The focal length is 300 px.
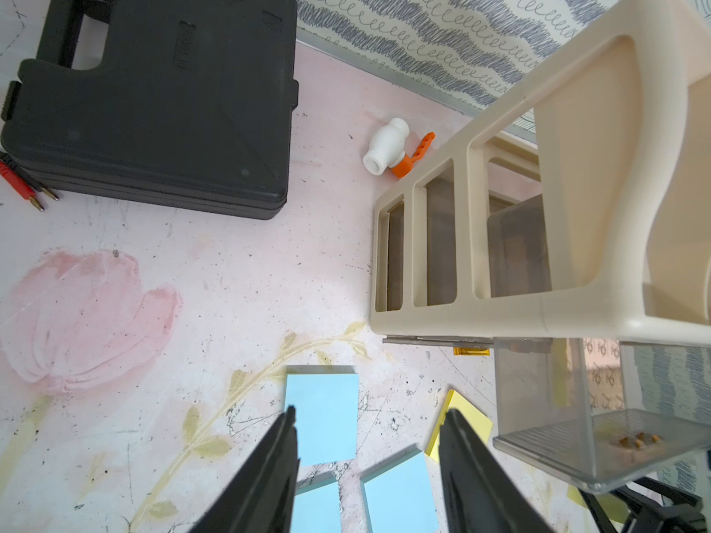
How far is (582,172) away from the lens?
0.154 meters

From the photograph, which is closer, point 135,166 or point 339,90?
point 135,166

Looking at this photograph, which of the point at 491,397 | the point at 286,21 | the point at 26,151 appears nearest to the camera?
the point at 26,151

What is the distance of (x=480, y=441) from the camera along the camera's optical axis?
0.257 ft

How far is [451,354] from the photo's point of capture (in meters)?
0.393

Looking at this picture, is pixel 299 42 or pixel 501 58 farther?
pixel 501 58

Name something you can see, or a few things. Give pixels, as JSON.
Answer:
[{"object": "drawer", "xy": [525, 259]}, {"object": "orange handle", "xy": [403, 166]}]

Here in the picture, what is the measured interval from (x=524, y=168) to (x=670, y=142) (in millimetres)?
117

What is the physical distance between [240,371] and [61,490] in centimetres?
13.4

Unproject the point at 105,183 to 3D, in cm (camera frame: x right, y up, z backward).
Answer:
(-19.0, 6.0, -23.7)

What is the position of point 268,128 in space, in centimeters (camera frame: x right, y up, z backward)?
(-7.8, 11.8, -27.4)

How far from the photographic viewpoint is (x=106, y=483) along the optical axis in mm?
240

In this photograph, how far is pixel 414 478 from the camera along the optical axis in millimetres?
331

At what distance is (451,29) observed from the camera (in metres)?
0.396

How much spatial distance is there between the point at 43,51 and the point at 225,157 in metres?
0.145

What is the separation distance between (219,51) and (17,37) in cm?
16.7

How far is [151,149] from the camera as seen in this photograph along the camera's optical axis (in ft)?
0.762

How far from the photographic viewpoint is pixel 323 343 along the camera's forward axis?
12.85 inches
